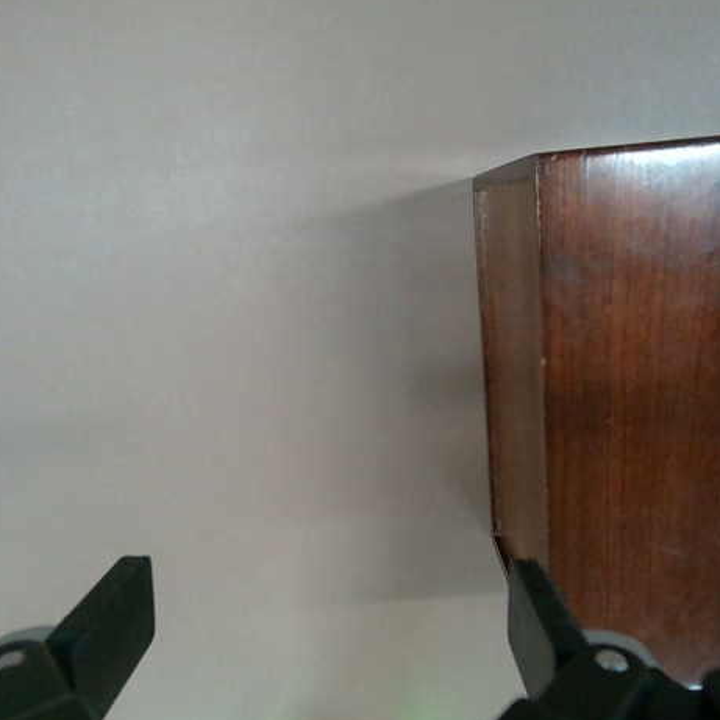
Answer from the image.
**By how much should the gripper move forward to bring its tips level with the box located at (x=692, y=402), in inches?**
7.4 inches

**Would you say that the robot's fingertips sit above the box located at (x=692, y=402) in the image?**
no

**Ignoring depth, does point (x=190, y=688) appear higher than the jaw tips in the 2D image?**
no

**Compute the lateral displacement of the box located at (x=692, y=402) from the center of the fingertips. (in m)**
right 0.197 meters

